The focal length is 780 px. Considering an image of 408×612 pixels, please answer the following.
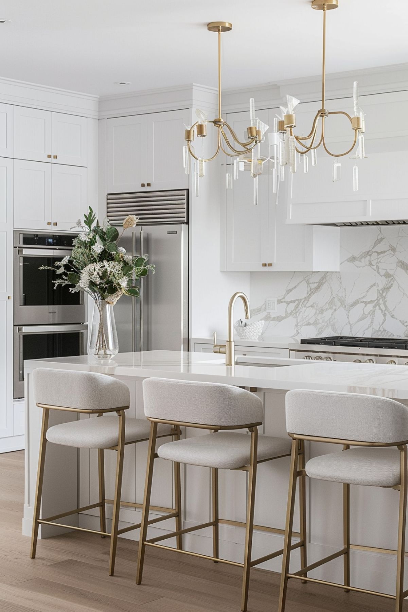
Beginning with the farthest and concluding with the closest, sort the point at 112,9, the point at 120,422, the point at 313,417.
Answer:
the point at 112,9 > the point at 120,422 > the point at 313,417

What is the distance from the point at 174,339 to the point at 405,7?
2.90 metres

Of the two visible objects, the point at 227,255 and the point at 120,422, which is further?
the point at 227,255

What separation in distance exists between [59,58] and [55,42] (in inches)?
14.4

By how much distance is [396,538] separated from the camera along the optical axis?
3.09m

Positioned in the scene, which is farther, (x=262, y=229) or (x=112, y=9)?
(x=262, y=229)

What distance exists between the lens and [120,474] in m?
3.44

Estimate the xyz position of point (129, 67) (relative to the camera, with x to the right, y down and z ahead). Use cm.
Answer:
(-51, -165, 536)

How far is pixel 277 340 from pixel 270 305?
0.65 metres

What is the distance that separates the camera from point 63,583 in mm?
3318

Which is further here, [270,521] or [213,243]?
[213,243]

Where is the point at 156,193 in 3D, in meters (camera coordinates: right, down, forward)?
(-0.37, -0.88, 6.10)

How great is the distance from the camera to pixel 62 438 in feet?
11.6

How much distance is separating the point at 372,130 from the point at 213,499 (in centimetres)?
292

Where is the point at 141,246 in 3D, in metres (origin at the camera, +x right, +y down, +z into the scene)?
(-0.49, -0.46, 6.05)

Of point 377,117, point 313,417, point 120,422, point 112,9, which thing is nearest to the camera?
point 313,417

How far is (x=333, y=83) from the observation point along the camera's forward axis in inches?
218

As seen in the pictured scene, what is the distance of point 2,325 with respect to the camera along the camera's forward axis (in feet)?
19.1

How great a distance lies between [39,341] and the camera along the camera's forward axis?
6047mm

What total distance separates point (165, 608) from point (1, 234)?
353 cm

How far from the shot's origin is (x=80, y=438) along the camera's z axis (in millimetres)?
3479

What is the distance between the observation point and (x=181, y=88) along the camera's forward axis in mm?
5887

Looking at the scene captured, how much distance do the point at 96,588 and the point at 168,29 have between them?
10.1 ft
